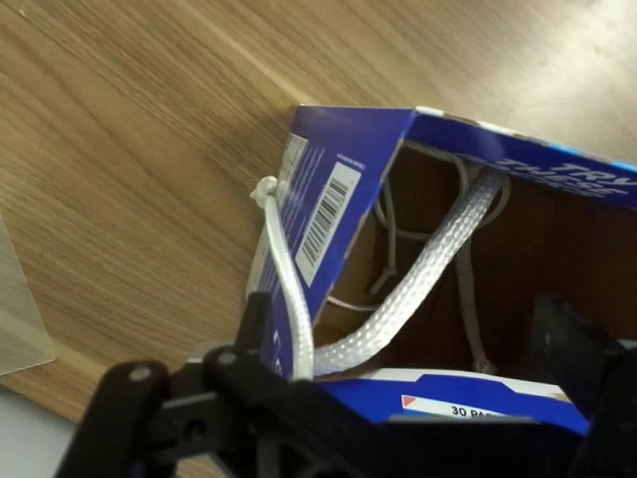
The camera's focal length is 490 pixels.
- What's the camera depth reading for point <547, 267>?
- About 0.426 metres
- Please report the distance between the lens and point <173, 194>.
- About 0.366 metres
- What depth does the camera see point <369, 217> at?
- About 0.395 metres
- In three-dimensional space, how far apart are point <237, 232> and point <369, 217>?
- About 0.107 metres
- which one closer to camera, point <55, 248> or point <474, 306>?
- Point <55, 248>
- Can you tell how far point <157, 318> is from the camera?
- About 0.386 metres
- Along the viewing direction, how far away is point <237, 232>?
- About 0.381 metres
